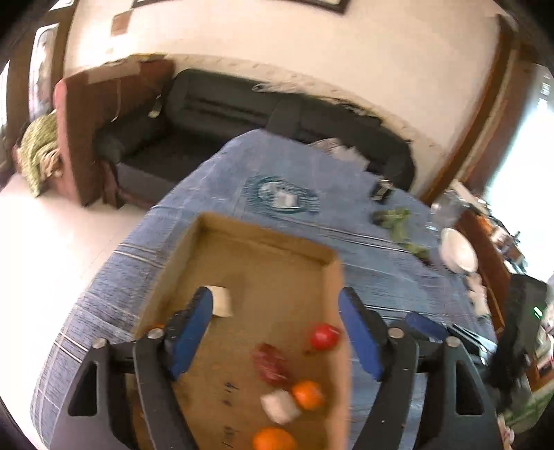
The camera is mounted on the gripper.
Operator: What's farther from the viewpoint: the point at x=99, y=195 or the point at x=155, y=255?
Robot: The point at x=99, y=195
Operator: For the log: distance between the point at x=439, y=298 and the point at x=296, y=125 in mm?
Robot: Approximately 1185mm
Operator: Out of the point at x=425, y=127 and the point at x=123, y=123, which is closer in?
Robot: The point at x=123, y=123
Operator: I need to know which is nearer the camera, the point at x=296, y=125 or the point at x=439, y=298.
Robot: The point at x=439, y=298
